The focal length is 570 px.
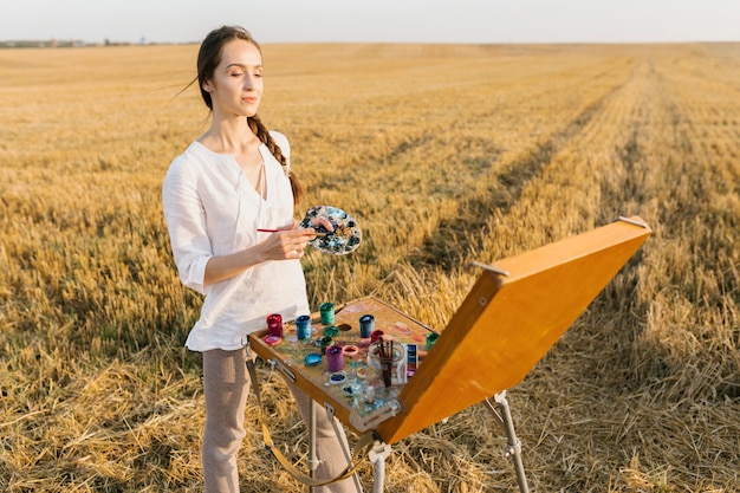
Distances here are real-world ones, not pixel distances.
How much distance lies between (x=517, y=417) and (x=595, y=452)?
46cm

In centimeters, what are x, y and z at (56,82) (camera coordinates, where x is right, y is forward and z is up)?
(-2112, 3862, 1106)

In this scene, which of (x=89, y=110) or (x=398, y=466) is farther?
(x=89, y=110)

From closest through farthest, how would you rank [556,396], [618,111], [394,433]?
[394,433], [556,396], [618,111]

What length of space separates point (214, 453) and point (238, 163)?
1211 mm

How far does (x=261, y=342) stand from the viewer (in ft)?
7.21

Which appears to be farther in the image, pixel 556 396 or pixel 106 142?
pixel 106 142

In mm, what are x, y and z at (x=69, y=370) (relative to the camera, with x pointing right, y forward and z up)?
(-1992, 3801, -822)

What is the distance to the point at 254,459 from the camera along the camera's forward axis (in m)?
3.13

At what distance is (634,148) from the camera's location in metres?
12.5

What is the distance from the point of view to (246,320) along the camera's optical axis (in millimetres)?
2299

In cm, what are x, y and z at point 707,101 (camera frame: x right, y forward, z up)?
(1331, 2264, 574)

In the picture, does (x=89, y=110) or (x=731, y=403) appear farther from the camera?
(x=89, y=110)

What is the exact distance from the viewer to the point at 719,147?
40.0 feet

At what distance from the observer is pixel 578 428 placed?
11.2 ft

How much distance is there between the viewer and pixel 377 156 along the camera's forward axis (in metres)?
11.5

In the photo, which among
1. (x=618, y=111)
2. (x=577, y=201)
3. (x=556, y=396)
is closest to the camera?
(x=556, y=396)

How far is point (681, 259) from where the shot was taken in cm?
527

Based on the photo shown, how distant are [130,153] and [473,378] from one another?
11.7 m

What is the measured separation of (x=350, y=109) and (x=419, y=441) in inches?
718

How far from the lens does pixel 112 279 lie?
5.09 meters

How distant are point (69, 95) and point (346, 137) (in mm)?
18849

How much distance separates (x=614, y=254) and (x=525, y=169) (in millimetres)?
8768
